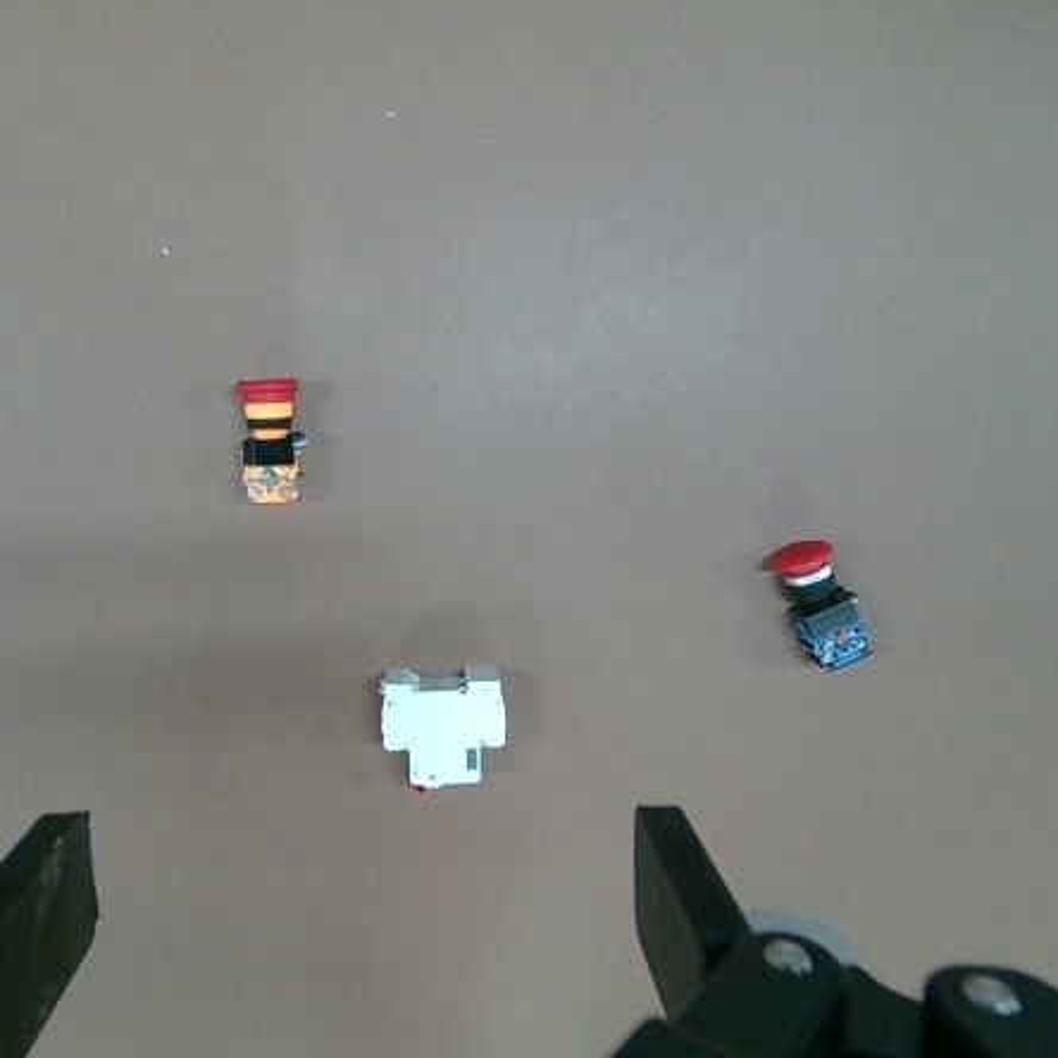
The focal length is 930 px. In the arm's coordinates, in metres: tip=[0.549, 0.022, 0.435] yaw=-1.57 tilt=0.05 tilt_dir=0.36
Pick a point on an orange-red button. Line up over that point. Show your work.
Orange-red button: pixel (270, 439)
Spot straight below the gripper: (413, 534)
Offset right in the image ≈ -0.087 m
Offset up in the image ≈ 0.064 m
Image right, in the arm's axes = (cos(yaw), sin(yaw)) = (cos(-1.57), sin(-1.57)) = (0.001, -1.000)
Image up, in the arm's axes = (-sin(yaw), cos(yaw)) = (1.000, 0.001)
Move = offset right · image right + offset up · image up = -0.087 · (0.001, -1.000) + 0.064 · (1.000, 0.001) = (0.064, 0.087) m
Goal = tip + move = (0.549, 0.022) + (0.064, 0.087) = (0.613, 0.109) m
Length of the move = √(0.064² + 0.087²) = 0.108 m
Lined up already (within 0.02 m)? 0.108 ≥ 0.02, so no
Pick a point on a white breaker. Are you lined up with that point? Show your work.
White breaker: pixel (444, 727)
Spot straight below the gripper: (413, 534)
Offset right in the image ≈ 0.018 m
Offset up in the image ≈ -0.119 m
Image right, in the arm's axes = (cos(yaw), sin(yaw)) = (cos(-1.57), sin(-1.57)) = (0.001, -1.000)
Image up, in the arm's axes = (-sin(yaw), cos(yaw)) = (1.000, 0.001)
Move = offset right · image right + offset up · image up = 0.018 · (0.001, -1.000) + (-0.119) · (1.000, 0.001) = (-0.119, -0.018) m
Goal = tip + move = (0.549, 0.022) + (-0.119, -0.018) = (0.430, 0.004) m
Length of the move = √((-0.119)² + (-0.018)²) = 0.120 m
Lined up (within 0.02 m)? 0.120 ≥ 0.02, so no
